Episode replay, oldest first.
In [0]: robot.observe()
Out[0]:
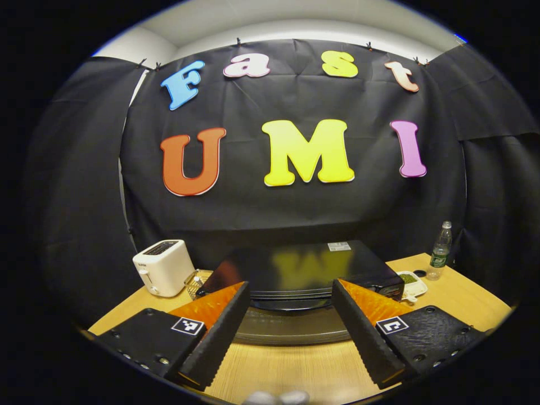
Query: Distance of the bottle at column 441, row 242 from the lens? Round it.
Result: approximately 29 centimetres
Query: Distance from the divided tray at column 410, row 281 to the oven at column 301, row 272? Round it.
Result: approximately 35 centimetres
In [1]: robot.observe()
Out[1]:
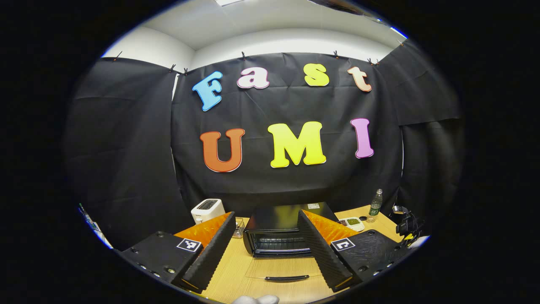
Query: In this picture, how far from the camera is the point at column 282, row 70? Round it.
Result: approximately 71 centimetres
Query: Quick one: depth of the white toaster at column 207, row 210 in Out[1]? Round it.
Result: approximately 52 centimetres
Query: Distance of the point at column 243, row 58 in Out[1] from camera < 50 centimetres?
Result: no
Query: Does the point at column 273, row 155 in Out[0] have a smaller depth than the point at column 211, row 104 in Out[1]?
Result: yes
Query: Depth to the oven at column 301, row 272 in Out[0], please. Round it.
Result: approximately 25 centimetres
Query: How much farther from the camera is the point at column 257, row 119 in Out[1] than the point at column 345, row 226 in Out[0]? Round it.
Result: 18 centimetres
